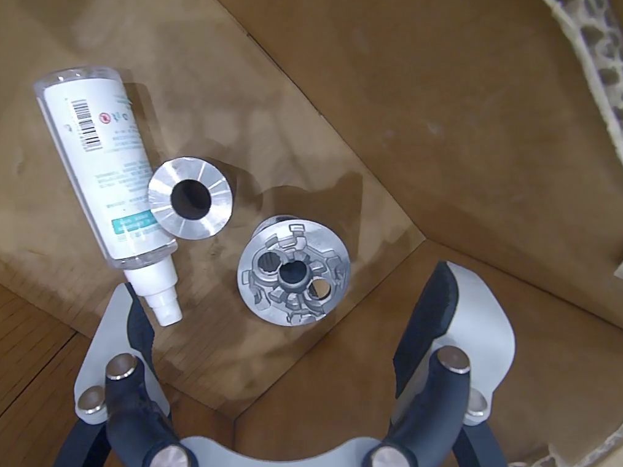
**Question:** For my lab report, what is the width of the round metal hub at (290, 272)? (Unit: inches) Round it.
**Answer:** Around 2 inches, I'd say.

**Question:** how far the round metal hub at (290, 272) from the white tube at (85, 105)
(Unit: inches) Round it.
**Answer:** roughly 5 inches

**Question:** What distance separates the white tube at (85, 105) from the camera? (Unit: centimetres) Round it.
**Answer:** Its depth is about 13 centimetres.

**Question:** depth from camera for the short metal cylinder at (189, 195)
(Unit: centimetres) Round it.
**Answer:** I'd say 14 centimetres.

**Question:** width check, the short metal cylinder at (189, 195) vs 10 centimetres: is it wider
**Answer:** Nope

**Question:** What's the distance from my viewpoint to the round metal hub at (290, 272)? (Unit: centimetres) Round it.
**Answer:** Its depth is about 16 centimetres.

